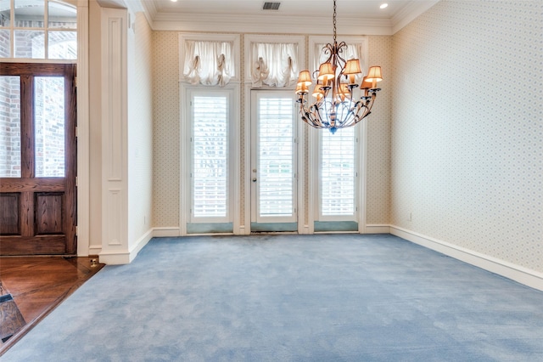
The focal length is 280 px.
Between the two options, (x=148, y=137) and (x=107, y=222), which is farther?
(x=148, y=137)

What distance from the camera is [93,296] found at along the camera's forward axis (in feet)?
8.19

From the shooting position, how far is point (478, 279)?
2.96 metres

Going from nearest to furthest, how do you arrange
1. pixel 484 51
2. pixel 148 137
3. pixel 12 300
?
pixel 12 300, pixel 484 51, pixel 148 137

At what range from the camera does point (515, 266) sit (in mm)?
2941

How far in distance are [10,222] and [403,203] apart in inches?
225

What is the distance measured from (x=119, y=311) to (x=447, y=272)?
130 inches

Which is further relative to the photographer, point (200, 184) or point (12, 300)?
point (200, 184)

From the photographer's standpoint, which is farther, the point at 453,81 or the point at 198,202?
the point at 198,202

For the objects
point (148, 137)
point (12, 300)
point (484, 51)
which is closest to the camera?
point (12, 300)

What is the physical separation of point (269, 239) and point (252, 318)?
8.32ft

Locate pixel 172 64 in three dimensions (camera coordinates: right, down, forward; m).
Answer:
(-1.69, -1.99, 4.81)

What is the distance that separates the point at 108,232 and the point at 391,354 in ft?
10.6

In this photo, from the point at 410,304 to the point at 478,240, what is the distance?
5.59 ft

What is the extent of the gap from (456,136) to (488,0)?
1.55 m

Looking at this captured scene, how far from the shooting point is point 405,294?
256 centimetres

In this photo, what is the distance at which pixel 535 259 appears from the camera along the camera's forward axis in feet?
9.05

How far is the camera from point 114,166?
11.3ft

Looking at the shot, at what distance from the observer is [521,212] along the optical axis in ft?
9.50

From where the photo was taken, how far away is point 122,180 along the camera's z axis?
3445 mm

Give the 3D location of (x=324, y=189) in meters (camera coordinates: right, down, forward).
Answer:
(0.96, 0.16, 5.10)

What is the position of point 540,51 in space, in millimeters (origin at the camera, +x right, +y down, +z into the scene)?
(2583, -1241, 2705)

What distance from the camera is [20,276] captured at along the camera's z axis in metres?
2.95
